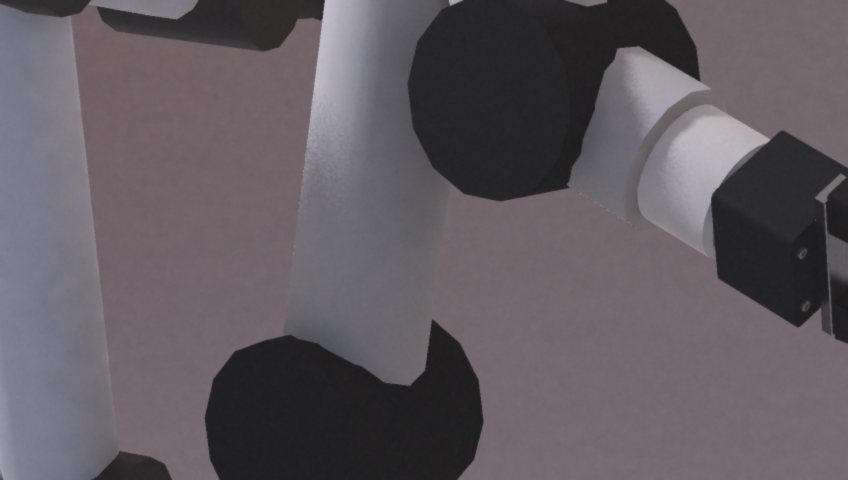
how far is pixel (335, 52) from pixel (235, 425) in real life
Answer:
0.2 m
Where along the depth axis is pixel (428, 211), counting from the camera?
Answer:
1.7 m
Is the separation between pixel (627, 360) and the camera under 4 m?
Answer:
yes
Along the viewing direction, how far away is pixel (335, 52)?
Answer:
1.7 m
what depth is pixel (602, 140) at
Answer:
1.6 m
Compute the depth of pixel (235, 425) in camera coordinates.
Answer:
1.7 m
How far do you reckon pixel (661, 10) is from pixel (602, 140)?
Answer:
0.1 m
Give me the range from the camera to pixel (761, 282).
Answer:
1.6 m
